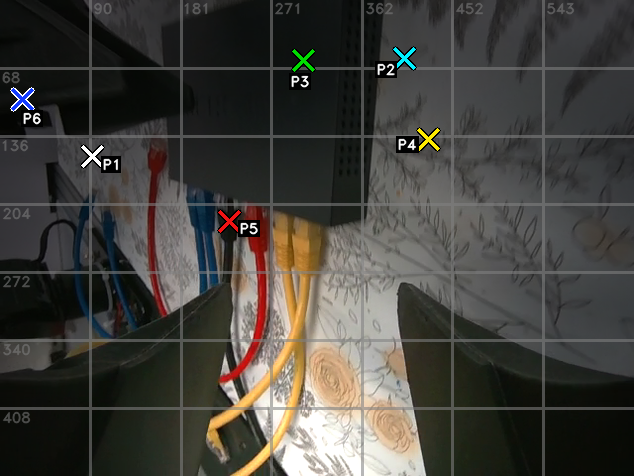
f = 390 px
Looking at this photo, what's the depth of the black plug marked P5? 247 mm
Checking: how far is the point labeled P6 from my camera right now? 141 mm
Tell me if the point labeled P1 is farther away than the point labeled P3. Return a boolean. true
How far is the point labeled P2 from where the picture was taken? 157 mm
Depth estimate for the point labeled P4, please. 156 mm
